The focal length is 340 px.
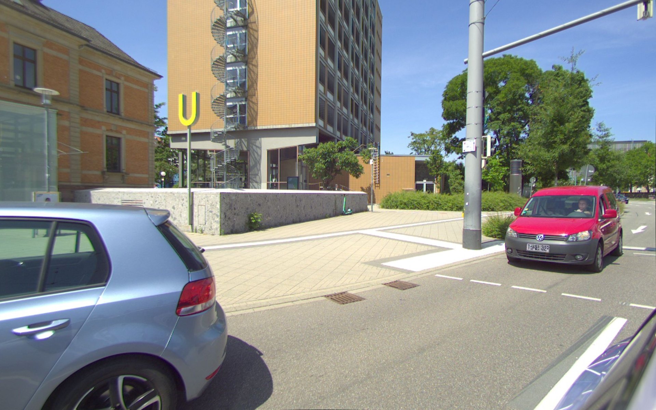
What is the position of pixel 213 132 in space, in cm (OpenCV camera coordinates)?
(-1213, -721, 3722)

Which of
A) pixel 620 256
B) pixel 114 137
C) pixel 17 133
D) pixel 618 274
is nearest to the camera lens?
pixel 618 274

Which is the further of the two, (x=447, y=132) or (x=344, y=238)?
(x=447, y=132)

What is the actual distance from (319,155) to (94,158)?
58.3 feet

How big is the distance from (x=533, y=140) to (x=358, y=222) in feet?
31.9

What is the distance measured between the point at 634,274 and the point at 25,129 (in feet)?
59.6

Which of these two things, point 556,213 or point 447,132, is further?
point 447,132

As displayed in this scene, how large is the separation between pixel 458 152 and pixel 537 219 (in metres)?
49.6

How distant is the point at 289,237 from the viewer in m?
10.4

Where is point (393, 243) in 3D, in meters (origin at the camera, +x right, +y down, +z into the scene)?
(2.08, 1.20, 10.10)

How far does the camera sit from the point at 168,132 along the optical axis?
38.4m

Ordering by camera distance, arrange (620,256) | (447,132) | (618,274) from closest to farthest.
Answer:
(618,274), (620,256), (447,132)

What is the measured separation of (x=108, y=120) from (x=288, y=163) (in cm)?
1804

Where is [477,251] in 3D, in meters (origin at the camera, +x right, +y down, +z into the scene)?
(4.17, 1.32, 9.18)

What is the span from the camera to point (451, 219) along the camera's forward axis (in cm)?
1748

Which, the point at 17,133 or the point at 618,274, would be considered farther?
the point at 17,133

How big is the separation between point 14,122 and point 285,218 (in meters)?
10.2

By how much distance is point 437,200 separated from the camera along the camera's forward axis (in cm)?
2731

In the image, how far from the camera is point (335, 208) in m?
18.6

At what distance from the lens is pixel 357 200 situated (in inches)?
854

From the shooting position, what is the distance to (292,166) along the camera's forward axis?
38.4m

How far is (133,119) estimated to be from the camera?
2745 cm

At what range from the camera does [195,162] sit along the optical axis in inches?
2211
